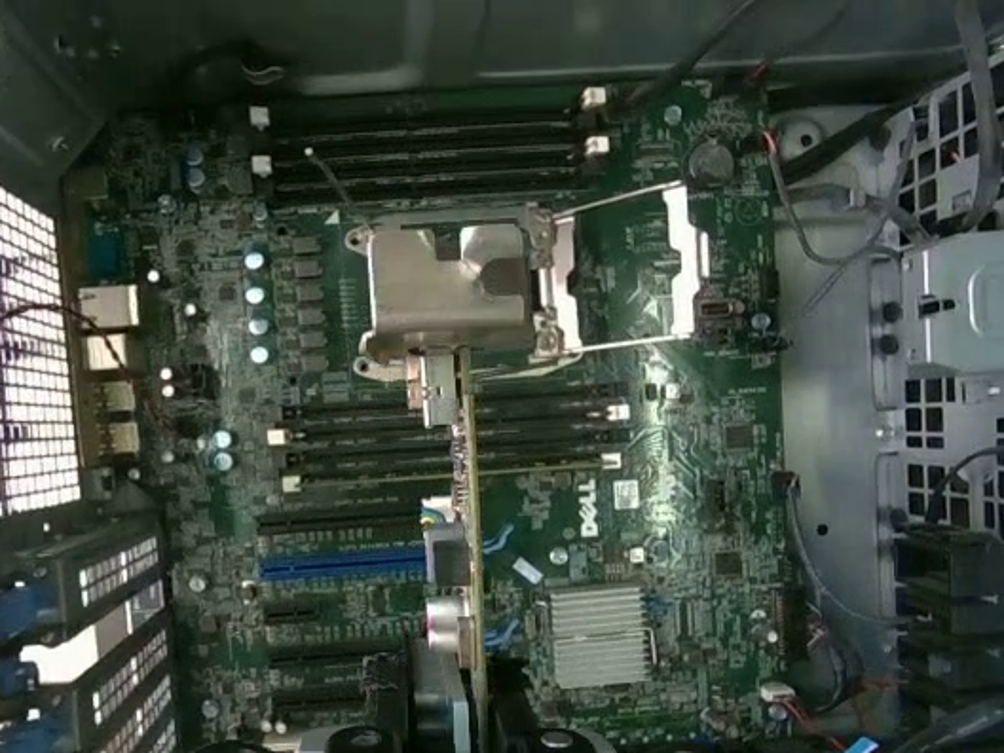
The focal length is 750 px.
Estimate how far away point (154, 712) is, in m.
0.31
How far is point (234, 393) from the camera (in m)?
0.34
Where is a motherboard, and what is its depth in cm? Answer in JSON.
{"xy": [259, 416], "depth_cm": 33.5}
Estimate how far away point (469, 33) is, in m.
0.29
